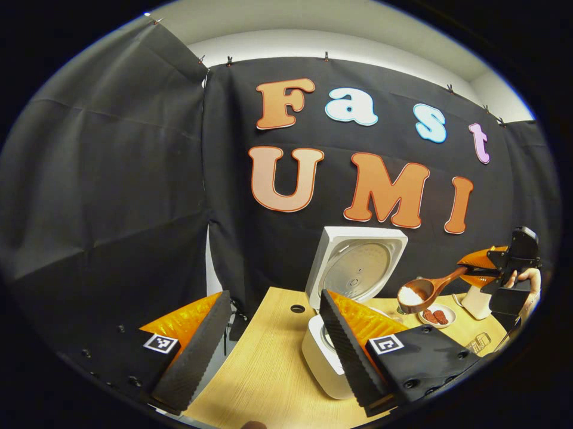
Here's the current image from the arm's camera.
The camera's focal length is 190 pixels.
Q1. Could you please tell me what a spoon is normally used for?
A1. A spoon is normally used for scooping, stirring or serving food.

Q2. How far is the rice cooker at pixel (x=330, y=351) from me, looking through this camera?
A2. roughly 10.8 inches

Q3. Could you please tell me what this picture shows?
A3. This is a fisheye view from a gripper's camera, showing its two jaws over a wooden table with an open white appliance on it, while another gripper holds a spoon nearby.

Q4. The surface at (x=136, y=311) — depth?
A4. roughly 15.8 inches

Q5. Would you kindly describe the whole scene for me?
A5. A light wooden table stands in front of black curtains decorated with large colourful letters. On the table are a white appliance with its lid raised and a small dish of reddish-brown items. Two black and orange gripper jaws are in the foreground, and on the right a hand is beside another orange gripper holding a wooden-looking spoon with something white in it.

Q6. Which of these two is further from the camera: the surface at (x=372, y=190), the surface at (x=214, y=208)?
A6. the surface at (x=214, y=208)

